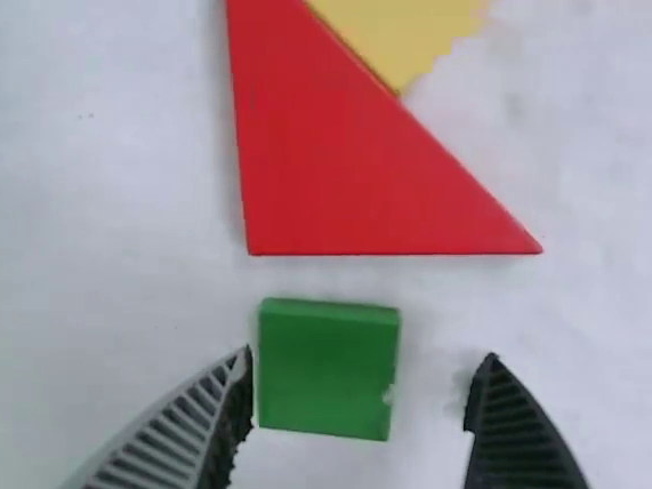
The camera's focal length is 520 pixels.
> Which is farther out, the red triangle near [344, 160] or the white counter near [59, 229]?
The white counter
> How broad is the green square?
1.4 in
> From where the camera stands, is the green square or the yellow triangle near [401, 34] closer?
The yellow triangle
